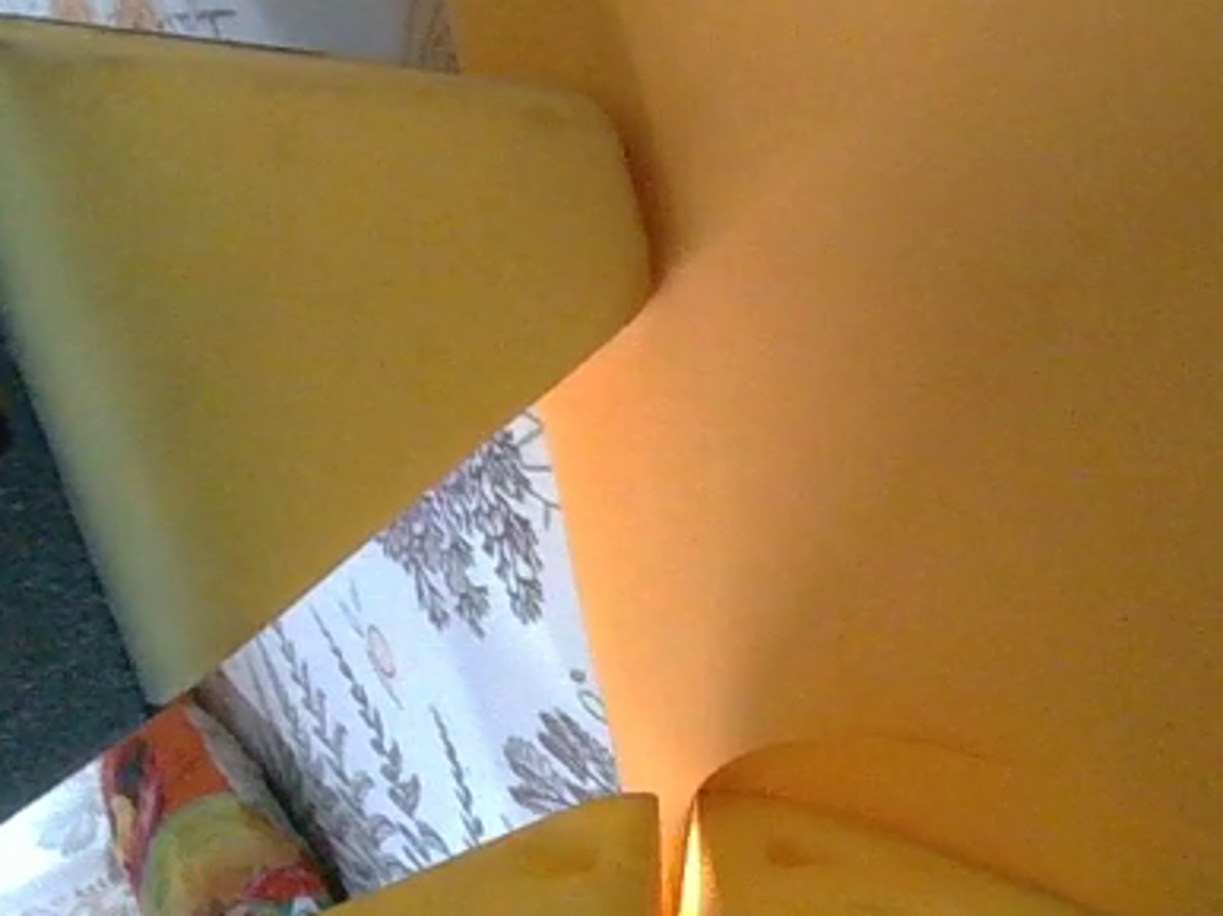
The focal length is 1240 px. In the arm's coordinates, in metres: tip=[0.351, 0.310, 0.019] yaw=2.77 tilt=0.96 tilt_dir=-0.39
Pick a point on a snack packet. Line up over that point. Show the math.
Snack packet: pixel (220, 851)
Going straight down, the gripper lands at: (754, 811)
Offset right in the image ≈ -0.131 m
Offset up in the image ≈ -0.099 m
Image right, in the arm's axes = (cos(yaw), sin(yaw)) = (cos(2.77), sin(2.77)) = (-0.932, 0.363)
Image up, in the arm's axes = (-sin(yaw), cos(yaw)) = (-0.363, -0.932)
Move = offset right × image right + offset up × image up = -0.131 × (-0.932, 0.363) + (-0.099) × (-0.363, -0.932) = (0.158, 0.045) m
Target = tip + move = (0.351, 0.310) + (0.158, 0.045) = (0.509, 0.355) m
Length of the move = √(0.158² + 0.045²) = 0.164 m
Lined up before moving (within 0.02 m)? 0.164 ≥ 0.02, so no
